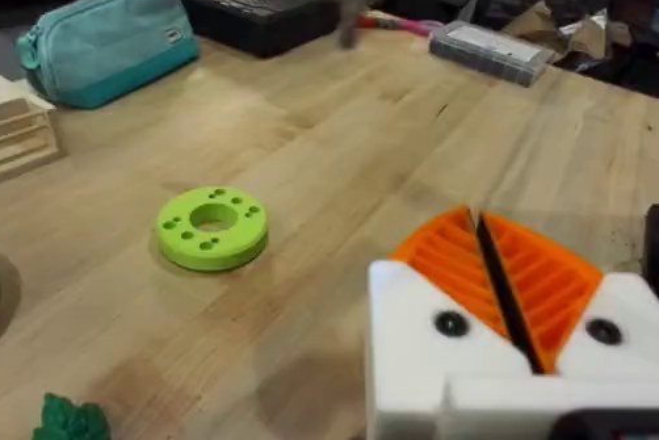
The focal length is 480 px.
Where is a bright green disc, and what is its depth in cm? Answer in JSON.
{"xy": [212, 221], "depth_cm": 41.0}
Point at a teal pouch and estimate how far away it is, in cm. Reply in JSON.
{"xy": [109, 41], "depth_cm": 54.1}
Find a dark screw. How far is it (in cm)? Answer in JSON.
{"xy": [450, 322], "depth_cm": 11.7}
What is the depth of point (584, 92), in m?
0.800
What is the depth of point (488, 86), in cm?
75.9
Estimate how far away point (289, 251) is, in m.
0.402
